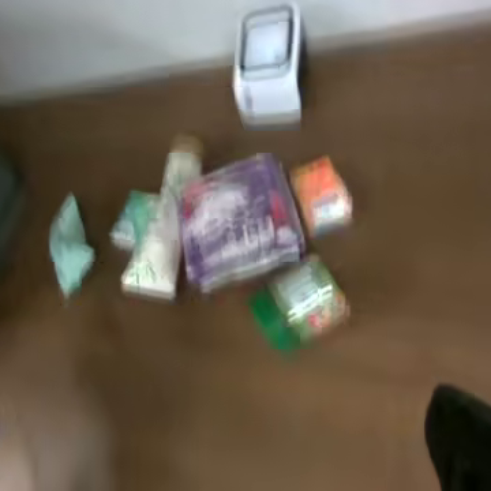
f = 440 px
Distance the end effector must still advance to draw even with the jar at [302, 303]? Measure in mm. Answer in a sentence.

In the gripper's forward direction, the gap from the tips to the jar at [302, 303] measures 285mm.

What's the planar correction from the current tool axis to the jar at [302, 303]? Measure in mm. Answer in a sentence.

To line the gripper up with the jar at [302, 303] in its own frame, it should move 86mm right and 153mm down.

